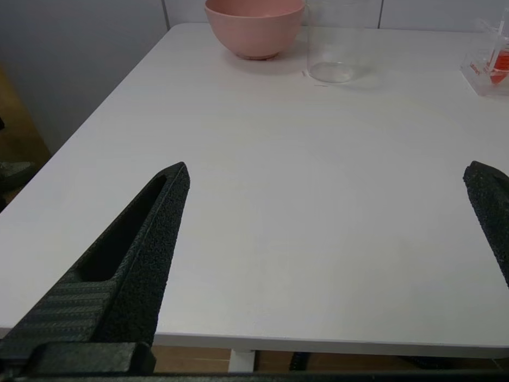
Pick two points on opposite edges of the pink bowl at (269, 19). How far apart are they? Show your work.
True size ≈ 12.6 cm
Edge pixels: (210, 24), (299, 24)
Size in pixels = 299 - 210 = 89 px
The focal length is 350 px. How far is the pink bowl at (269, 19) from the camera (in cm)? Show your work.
Depth = focal length * true size / size in pixels = 350 * 12.6 / 89 = 49.6 cm
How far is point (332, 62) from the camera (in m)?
0.485
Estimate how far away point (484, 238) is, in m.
0.291
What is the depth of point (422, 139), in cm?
39.1
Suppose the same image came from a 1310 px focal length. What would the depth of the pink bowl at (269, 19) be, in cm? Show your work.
Depth = focal length * true size / size in pixels = 1310 * 12.6 / 89 = 185.5 cm
